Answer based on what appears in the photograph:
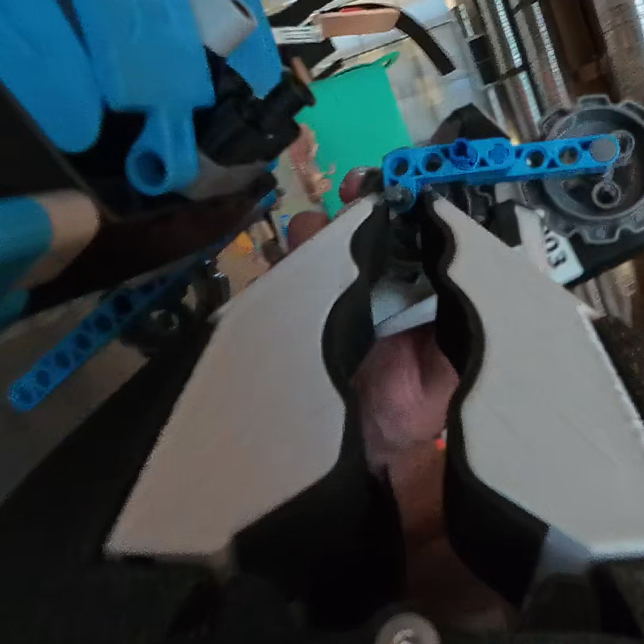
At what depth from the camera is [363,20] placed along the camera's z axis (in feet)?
5.319

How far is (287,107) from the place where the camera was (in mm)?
109

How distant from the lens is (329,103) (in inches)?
56.83

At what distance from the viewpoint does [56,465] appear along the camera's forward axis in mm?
80

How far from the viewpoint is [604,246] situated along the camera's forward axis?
0.266 m

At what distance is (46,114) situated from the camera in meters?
0.092

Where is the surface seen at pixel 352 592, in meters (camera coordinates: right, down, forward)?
(0.018, 0.118, 0.290)

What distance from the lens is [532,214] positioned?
0.155 m

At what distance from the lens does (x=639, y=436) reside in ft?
0.237

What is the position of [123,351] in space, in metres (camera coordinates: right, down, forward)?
(-0.076, 0.009, 0.264)

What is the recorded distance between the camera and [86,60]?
0.288ft
